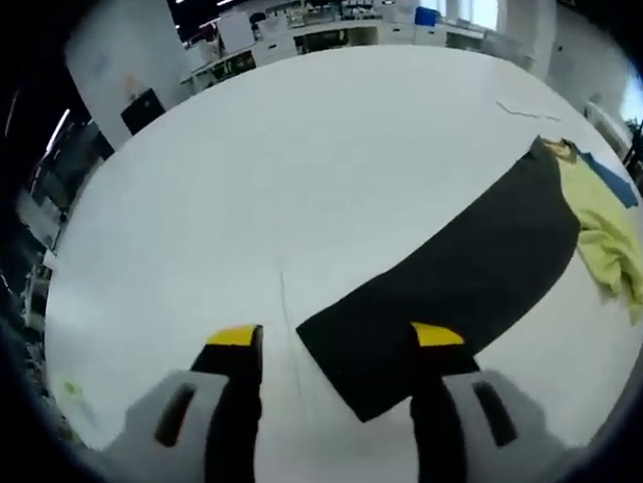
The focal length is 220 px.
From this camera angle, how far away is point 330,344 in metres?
0.145

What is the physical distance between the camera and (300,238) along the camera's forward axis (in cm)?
19.6

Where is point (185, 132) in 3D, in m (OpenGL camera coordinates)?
(-0.336, 0.261, -0.413)

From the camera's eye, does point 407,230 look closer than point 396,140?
Yes

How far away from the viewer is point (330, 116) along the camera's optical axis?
0.298 metres

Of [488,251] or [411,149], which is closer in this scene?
[488,251]

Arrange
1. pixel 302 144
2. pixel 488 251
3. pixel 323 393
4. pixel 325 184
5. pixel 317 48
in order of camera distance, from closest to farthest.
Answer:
pixel 323 393, pixel 488 251, pixel 325 184, pixel 302 144, pixel 317 48

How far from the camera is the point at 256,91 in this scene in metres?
0.444

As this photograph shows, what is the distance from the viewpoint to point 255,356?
3.33 inches

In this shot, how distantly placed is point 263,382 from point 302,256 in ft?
0.361

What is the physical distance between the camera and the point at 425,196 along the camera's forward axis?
19.4 centimetres

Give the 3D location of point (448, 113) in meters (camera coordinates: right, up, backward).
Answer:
(0.201, 0.203, -0.263)

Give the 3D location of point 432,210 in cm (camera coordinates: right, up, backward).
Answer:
(10.3, 2.8, -18.4)

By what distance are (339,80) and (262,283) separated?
44.0 centimetres

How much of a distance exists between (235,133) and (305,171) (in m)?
0.193

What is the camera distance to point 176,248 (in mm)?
223

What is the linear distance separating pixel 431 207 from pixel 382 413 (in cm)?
18.0

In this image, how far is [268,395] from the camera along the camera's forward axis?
0.132 m

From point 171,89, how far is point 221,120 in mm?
2138

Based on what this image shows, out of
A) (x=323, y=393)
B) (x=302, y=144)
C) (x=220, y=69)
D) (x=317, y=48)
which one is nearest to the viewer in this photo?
(x=323, y=393)

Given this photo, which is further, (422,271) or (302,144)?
(302,144)

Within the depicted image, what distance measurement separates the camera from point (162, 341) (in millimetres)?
166

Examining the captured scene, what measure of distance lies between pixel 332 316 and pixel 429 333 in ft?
0.256
